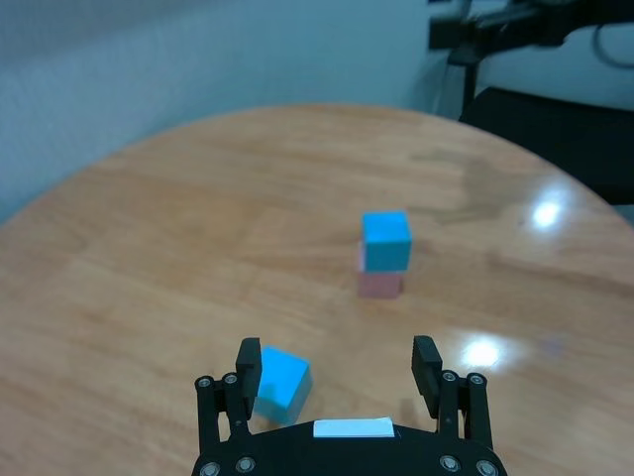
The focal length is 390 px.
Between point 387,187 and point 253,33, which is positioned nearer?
point 387,187

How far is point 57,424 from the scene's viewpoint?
23.8 centimetres

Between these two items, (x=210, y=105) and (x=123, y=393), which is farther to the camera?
(x=210, y=105)

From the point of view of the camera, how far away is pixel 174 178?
0.42 meters

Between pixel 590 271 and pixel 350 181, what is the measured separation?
0.22 meters

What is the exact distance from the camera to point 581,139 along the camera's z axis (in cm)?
101.8

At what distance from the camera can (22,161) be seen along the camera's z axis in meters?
0.40

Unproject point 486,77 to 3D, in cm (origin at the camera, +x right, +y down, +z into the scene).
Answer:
(55.9, -52.6, 123.7)

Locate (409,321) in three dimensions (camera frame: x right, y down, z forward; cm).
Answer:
(6.9, 5.7, 27.7)

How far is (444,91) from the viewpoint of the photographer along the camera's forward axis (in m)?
1.33

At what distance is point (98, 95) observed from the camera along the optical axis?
0.43 m

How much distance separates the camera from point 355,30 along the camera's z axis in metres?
0.79

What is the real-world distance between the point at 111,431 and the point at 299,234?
201 millimetres

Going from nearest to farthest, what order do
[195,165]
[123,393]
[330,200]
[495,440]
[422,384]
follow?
[422,384] < [495,440] < [123,393] < [330,200] < [195,165]

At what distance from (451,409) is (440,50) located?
0.662 ft

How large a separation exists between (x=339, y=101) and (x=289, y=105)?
0.34 metres

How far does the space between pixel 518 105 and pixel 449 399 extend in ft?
4.17

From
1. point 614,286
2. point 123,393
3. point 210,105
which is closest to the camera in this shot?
point 123,393

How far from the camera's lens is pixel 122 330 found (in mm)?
285

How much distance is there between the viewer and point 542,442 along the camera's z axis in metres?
0.21

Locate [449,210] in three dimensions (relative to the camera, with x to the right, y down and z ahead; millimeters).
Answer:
(127, -29, 360)

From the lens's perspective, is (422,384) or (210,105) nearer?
(422,384)

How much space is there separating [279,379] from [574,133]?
45.51 inches
